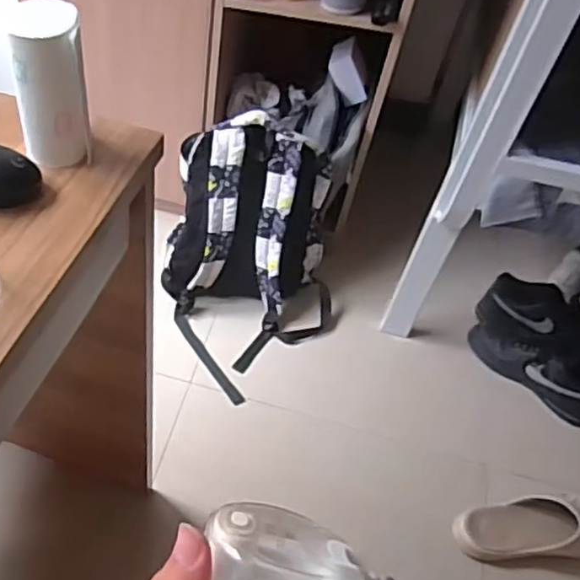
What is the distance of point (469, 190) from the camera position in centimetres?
116.5

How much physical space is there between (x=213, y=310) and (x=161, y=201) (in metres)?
0.287

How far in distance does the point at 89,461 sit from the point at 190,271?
19.67 inches

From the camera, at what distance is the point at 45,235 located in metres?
0.509

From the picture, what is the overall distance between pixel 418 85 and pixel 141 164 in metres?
1.529

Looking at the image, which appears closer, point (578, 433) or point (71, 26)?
point (71, 26)

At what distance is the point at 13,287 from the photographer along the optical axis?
1.532 feet

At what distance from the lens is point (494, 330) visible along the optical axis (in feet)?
5.224

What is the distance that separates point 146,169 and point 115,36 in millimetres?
842

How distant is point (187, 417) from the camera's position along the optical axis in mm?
1273

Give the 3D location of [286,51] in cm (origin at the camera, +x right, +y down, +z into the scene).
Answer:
(-3.2, -53.4, 156.9)

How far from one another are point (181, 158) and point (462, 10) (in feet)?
2.972

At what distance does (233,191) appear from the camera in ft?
4.524

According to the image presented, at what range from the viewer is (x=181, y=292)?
1441 millimetres

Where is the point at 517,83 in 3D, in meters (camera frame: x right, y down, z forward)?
(0.293, -0.276, 1.034)

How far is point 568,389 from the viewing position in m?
1.390

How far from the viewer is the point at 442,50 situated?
194.5 cm

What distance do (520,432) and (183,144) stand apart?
0.982m

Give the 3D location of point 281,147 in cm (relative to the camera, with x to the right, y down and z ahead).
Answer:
(-3.3, -27.5, 134.4)
